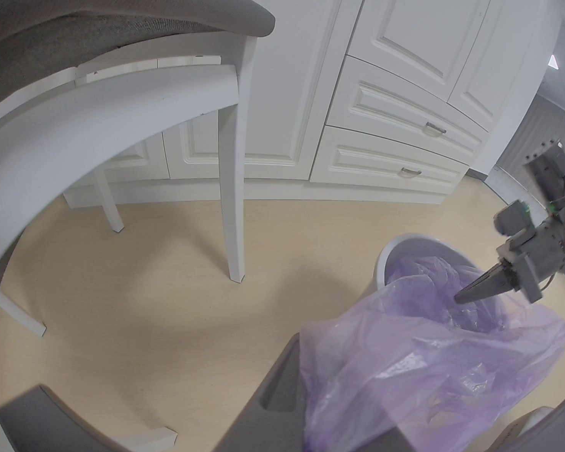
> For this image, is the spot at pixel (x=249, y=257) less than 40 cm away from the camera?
no
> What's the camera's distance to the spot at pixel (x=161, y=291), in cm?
The spot at pixel (x=161, y=291) sits about 38.0 cm away.
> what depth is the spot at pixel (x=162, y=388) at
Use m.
Maybe 0.251 m.
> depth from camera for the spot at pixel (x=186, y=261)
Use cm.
44.2 cm.
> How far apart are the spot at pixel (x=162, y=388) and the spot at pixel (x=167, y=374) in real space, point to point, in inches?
The distance is about 1.1 in.
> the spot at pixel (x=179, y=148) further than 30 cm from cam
yes
